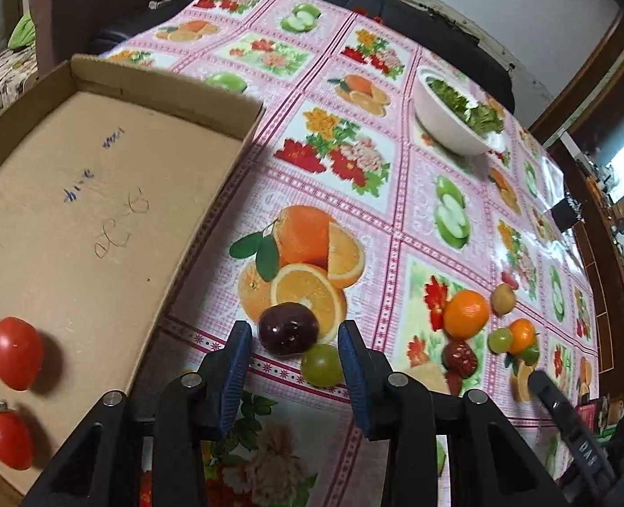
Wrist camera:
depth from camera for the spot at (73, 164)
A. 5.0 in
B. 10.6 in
A. 5.0 in
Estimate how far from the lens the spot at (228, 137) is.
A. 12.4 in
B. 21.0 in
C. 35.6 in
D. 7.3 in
D. 7.3 in
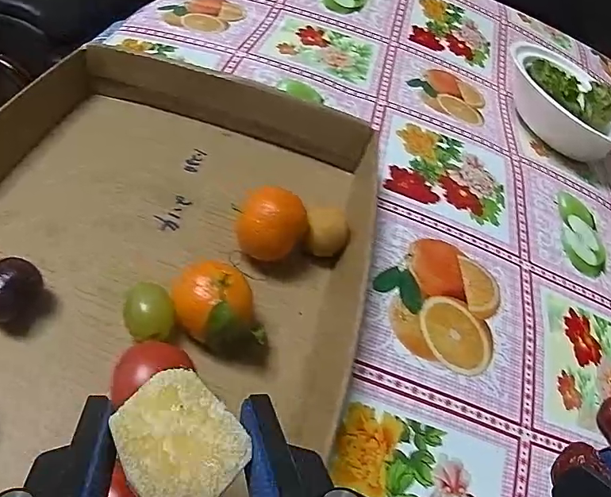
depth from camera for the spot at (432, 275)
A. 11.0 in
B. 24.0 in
A. 11.0 in
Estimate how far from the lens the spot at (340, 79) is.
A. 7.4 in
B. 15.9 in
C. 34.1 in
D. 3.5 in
B. 15.9 in
